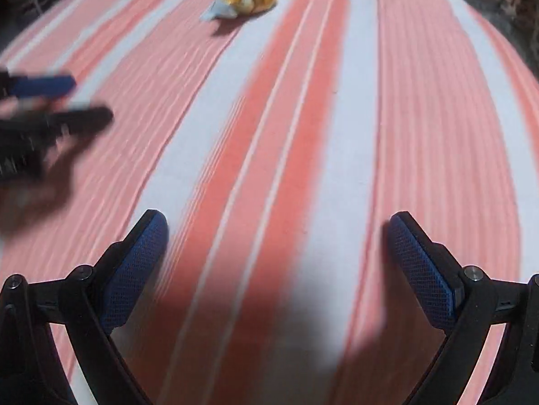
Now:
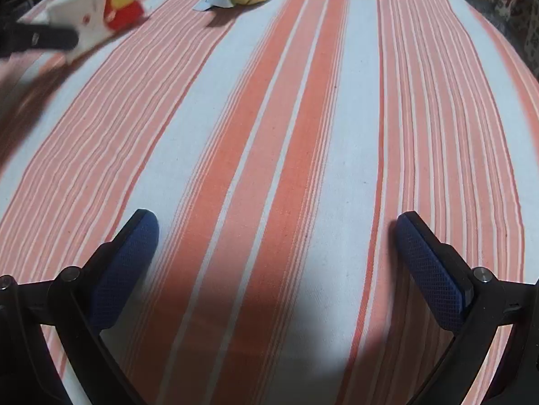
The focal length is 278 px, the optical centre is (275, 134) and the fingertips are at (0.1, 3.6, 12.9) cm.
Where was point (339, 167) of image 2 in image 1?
[336, 168]
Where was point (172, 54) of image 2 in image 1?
[180, 63]
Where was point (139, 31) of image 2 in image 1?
[147, 41]
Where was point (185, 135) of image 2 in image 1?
[192, 140]
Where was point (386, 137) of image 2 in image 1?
[383, 139]
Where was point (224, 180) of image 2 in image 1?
[228, 182]
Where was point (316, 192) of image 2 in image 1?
[314, 192]
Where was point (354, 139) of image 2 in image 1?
[351, 142]
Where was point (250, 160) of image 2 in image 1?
[252, 162]
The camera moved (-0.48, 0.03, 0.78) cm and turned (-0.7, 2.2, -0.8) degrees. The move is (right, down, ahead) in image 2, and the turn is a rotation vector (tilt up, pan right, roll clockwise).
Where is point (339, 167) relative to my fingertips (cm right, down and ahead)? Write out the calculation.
Match in image 1: (336, 168)
Lens distortion: small
Without the rotation = (336, 168) rotated by (0.7, -2.2, 0.8) degrees = (324, 165)
Shift in x = 324 - 339 = -15 px
Pixels from centre = 324 - 275 = 49 px
Depth = (focal length * move right - pixels from centre * move ahead) / shift = (278 * (-0.48) - 49 * 0.78) / (-15) = (-133.44 - 38.22) / (-15) = -171.66 / (-15) = 11.4 cm
Right of the camera = (x - centre x) * depth / focal length = (339 - 275) * 11.4 / 278 = 2.6 cm
Down from the camera = (y - centre y) * depth / focal length = (167 - 134) * 11.4 / 278 = 1.4 cm
Offset = (right, down, depth) - fingertips = (2.6, 1.4, 11.4) - (0.1, 3.6, 12.9) = (2.5, -2.2, -1.5) cm
Between the fingers? no
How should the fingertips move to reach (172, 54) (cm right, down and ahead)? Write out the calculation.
Match in image 1: (180, 63)
Lens distortion: small
Without the rotation = (180, 63) rotated by (0.7, -2.2, 0.8) degrees = (169, 57)
Shift in x = 169 - 172 = -3 px, too small to triangulate
Depth: about 17.8 cm
Right of the camera: about -7.1 cm
Down from the camera: about -5.5 cm
Offset = (right, down, depth) - fingertips = (-7.1, -5.5, 17.8) - (0.1, 3.6, 12.9) = (-7.2, -9.1, 4.9) cm
Between the fingers? no
